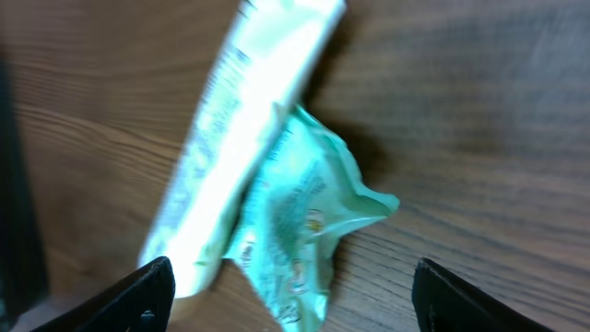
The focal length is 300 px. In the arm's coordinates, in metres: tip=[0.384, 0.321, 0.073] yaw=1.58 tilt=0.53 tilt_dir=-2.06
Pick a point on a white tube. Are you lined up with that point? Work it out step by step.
White tube: at (281, 30)
Where the gripper would land: (327, 237)
Gap right in the image ~ -0.025 m
Gap up in the image ~ 0.083 m
Image right, in the arm's axes = (cos(yaw), sin(yaw)) = (cos(1.58), sin(1.58)) = (-0.009, 1.000)
Image up, in the arm's axes = (-sin(yaw), cos(yaw)) = (-1.000, -0.009)
Move = gap right * image right + gap up * image up = -0.025 * (-0.009, 1.000) + 0.083 * (-1.000, -0.009) = (-0.083, -0.026) m
New position = tip + move = (0.384, 0.321) + (-0.083, -0.026) = (0.301, 0.295) m
Distance to move = sqrt((-0.083)**2 + (-0.026)**2) = 0.087 m
Lined up (within 0.02 m)? 0.087 >= 0.02, so no
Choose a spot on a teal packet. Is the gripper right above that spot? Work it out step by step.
Teal packet: at (310, 203)
Where the gripper would land: (327, 237)
Gap right in the image ~ -0.009 m
Gap up in the image ~ 0.012 m
Image right, in the arm's axes = (cos(yaw), sin(yaw)) = (cos(1.58), sin(1.58)) = (-0.009, 1.000)
Image up, in the arm's axes = (-sin(yaw), cos(yaw)) = (-1.000, -0.009)
Move = gap right * image right + gap up * image up = -0.009 * (-0.009, 1.000) + 0.012 * (-1.000, -0.009) = (-0.012, -0.009) m
New position = tip + move = (0.384, 0.321) + (-0.012, -0.009) = (0.372, 0.312) m
Distance to move = sqrt((-0.012)**2 + (-0.009)**2) = 0.015 m
Lined up (within 0.02 m)? 0.015 < 0.02, so yes
